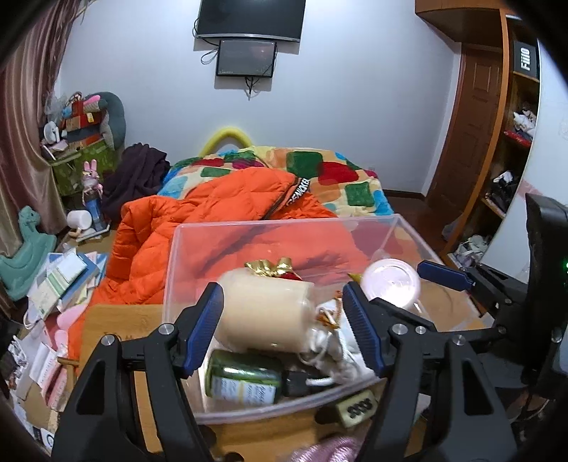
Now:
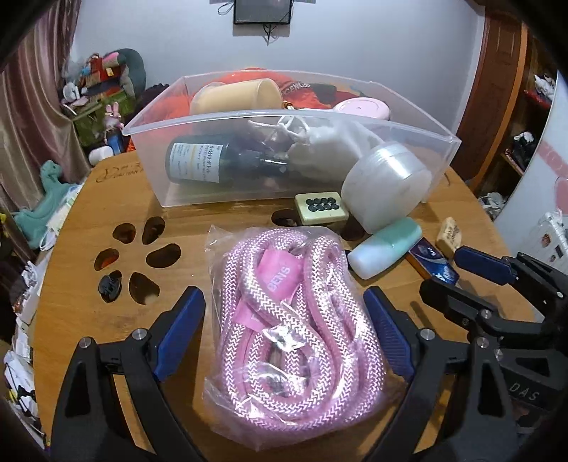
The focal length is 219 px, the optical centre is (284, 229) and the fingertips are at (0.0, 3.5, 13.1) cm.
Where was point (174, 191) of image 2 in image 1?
[212, 406]
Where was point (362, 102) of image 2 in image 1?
[392, 270]
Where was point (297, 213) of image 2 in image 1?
[338, 415]
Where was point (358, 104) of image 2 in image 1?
[390, 276]
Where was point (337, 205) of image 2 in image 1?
[371, 404]
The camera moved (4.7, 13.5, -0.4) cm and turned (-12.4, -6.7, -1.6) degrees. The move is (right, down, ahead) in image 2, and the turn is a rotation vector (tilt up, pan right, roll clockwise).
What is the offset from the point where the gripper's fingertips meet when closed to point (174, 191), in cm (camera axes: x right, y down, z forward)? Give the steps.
In image 1: (212, 406)
Lens distortion: too large to triangulate
Depth ≈ 14.7 cm
Right of the camera ≈ -8.2 cm
Down from the camera ≈ -2.8 cm
From the fingertips = (right, down, depth) - fingertips = (-8.2, -2.8, 14.7) - (0.0, 3.5, 13.1) = (-8.2, -6.3, 1.6) cm
Would closing now pinch that exact spot? no
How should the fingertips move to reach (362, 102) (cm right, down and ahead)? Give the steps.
In image 1: (392, 270)
Lens distortion: too large to triangulate
Depth ≈ 18.8 cm
Right of the camera ≈ 8.1 cm
Down from the camera ≈ -13.2 cm
From the fingertips = (right, down, depth) - fingertips = (8.1, -13.2, 18.8) - (0.0, 3.5, 13.1) = (8.1, -16.7, 5.7) cm
Would closing now pinch that exact spot? no
